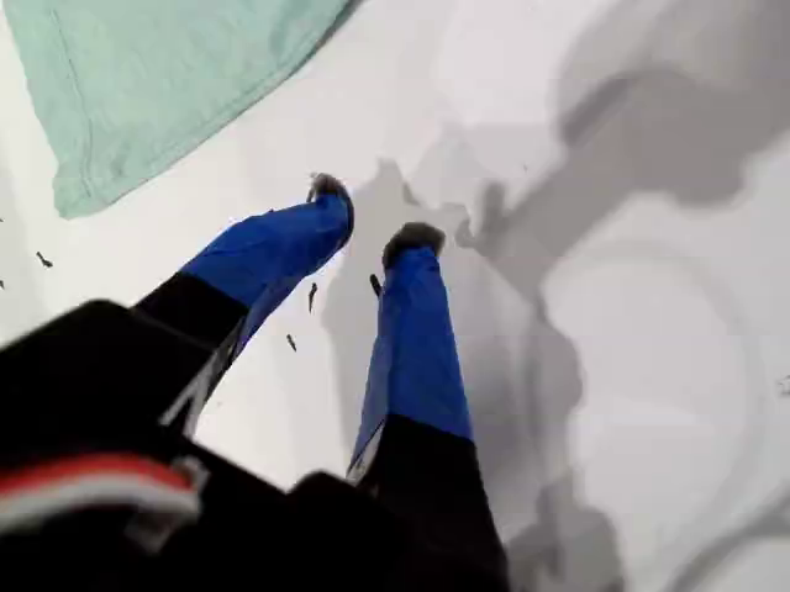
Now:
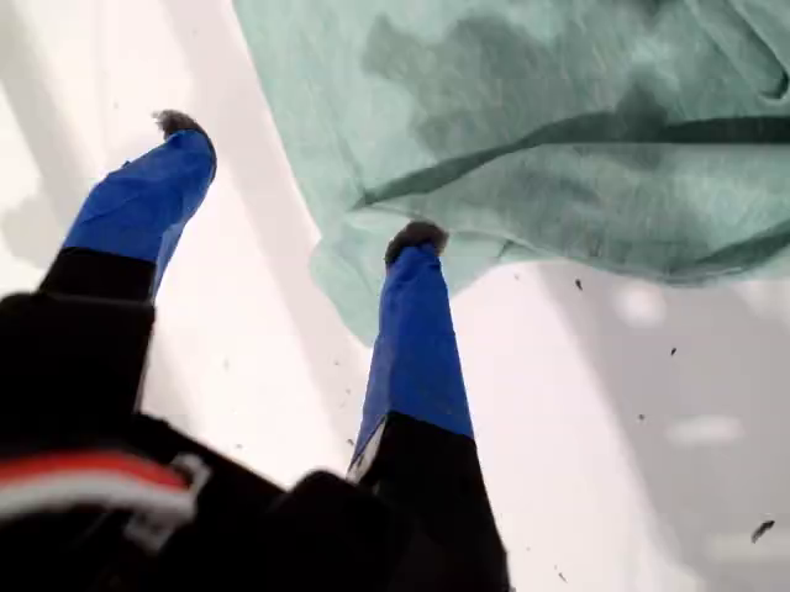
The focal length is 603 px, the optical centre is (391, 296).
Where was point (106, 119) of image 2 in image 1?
out of view
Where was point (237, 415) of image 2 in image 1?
out of view
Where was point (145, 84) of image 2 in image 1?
out of view
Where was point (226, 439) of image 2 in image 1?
out of view
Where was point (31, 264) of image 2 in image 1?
out of view
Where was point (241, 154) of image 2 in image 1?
out of view
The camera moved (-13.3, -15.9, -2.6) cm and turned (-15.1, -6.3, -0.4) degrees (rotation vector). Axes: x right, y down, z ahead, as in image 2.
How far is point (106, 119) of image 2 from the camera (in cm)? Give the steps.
Same point in image 1: out of view, so can't triangulate
Depth ≈ 35.1 cm
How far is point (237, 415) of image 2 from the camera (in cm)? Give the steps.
Same point in image 1: out of view, so can't triangulate
Depth ≈ 39.7 cm
